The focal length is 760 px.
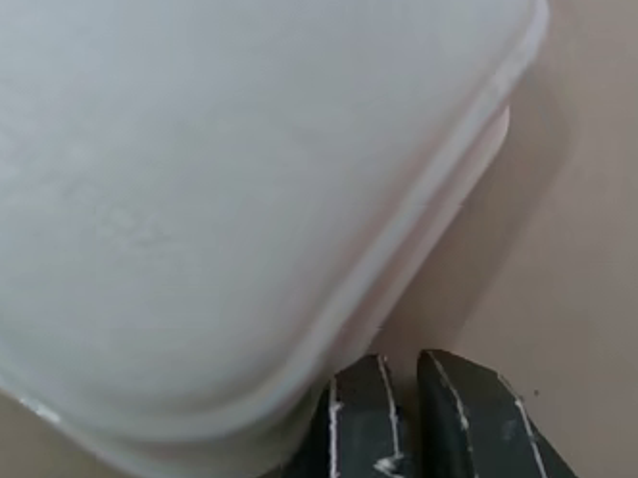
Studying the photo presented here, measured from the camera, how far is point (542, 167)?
0.120 meters

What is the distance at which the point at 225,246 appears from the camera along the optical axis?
86mm

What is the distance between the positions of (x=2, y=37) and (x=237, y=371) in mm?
58

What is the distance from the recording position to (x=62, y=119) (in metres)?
0.096

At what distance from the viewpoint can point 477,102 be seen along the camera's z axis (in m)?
0.105

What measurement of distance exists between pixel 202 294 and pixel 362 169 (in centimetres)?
2.6

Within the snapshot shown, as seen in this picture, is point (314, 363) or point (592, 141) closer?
point (314, 363)

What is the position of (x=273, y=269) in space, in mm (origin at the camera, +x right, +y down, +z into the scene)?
(-5, 4, 85)

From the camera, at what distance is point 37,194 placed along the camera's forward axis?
0.089 metres

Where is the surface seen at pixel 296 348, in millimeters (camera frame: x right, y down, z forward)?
(-2, 12, 82)

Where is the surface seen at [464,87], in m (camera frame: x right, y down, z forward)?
(0.020, -0.020, 0.104)

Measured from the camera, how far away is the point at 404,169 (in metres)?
0.096

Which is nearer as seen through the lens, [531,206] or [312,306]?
[312,306]

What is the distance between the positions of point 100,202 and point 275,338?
27mm

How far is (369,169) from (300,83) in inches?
0.63

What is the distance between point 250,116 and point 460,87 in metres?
0.029

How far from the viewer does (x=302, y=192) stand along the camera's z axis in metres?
0.091

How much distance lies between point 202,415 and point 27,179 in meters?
0.036

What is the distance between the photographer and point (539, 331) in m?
0.105

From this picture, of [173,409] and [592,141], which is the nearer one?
[173,409]

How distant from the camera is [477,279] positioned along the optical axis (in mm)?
108
